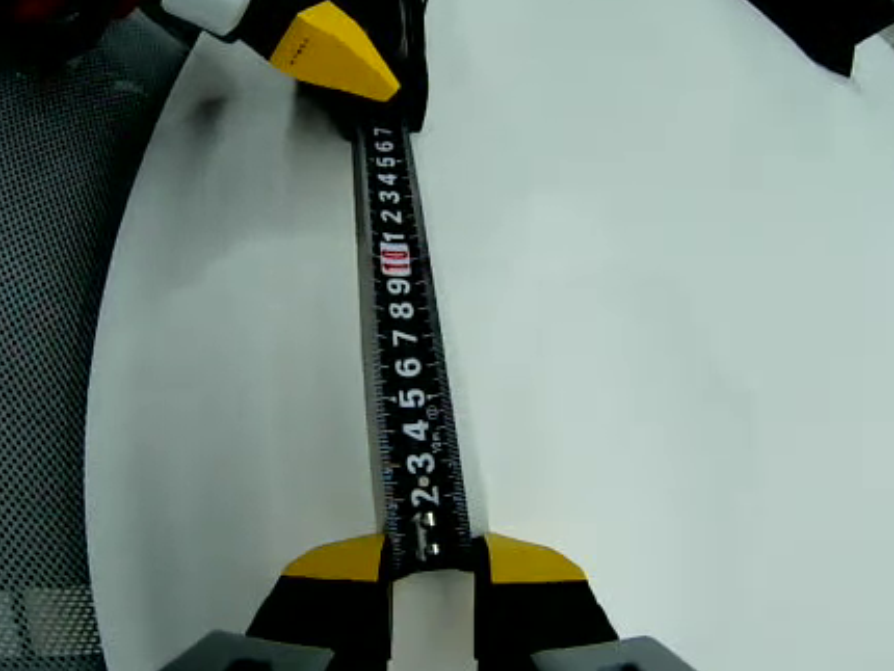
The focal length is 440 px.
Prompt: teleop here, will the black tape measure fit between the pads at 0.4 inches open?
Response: no

